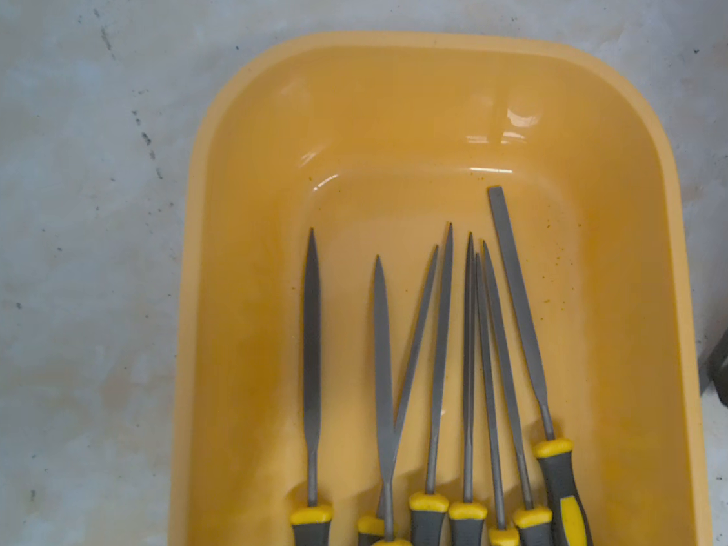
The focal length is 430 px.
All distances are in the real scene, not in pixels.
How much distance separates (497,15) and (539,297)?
0.142m

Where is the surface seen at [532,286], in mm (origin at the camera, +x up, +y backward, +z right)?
(-6, -192, 79)

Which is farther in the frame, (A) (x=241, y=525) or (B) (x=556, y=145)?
(B) (x=556, y=145)

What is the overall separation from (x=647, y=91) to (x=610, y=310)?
4.81 inches

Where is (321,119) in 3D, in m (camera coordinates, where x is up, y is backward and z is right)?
(0.058, -0.190, -0.015)

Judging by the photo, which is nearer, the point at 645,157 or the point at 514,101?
the point at 645,157

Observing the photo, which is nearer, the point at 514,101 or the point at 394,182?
the point at 514,101

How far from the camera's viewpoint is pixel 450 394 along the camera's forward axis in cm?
18.6

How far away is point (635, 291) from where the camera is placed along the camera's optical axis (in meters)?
0.149

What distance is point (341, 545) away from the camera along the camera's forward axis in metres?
0.177

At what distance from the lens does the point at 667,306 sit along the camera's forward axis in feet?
0.431

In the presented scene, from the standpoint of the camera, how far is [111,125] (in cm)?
23.3

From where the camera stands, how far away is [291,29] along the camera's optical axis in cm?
23.7

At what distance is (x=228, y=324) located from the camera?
0.524 feet

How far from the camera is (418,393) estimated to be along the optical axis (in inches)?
7.38

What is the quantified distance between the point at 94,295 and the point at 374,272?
0.122 m

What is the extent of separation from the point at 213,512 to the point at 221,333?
5.2 centimetres
